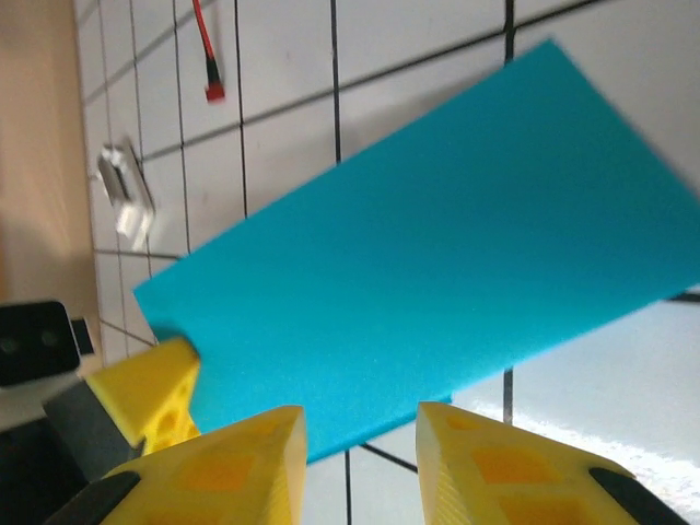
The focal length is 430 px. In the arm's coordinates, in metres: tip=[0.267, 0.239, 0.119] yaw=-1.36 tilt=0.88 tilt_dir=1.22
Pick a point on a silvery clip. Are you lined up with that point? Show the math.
Silvery clip: pixel (125, 191)
Going straight down, the gripper lands at: (505, 365)
Error right in the image ≈ -0.427 m
Error up in the image ≈ 0.104 m
Image right, in the arm's axes = (cos(yaw), sin(yaw)) = (cos(-1.36), sin(-1.36)) = (0.209, -0.978)
Image up, in the arm's axes = (-sin(yaw), cos(yaw)) = (0.978, 0.209)
Move = error right · image right + error up · image up = -0.427 · (0.209, -0.978) + 0.104 · (0.978, 0.209) = (0.012, 0.439) m
Goal = tip + move = (0.267, 0.239) + (0.012, 0.439) = (0.279, 0.678) m
Distance to move = √(0.012² + 0.439²) = 0.439 m
Lined up (within 0.02 m)? 0.439 ≥ 0.02, so no
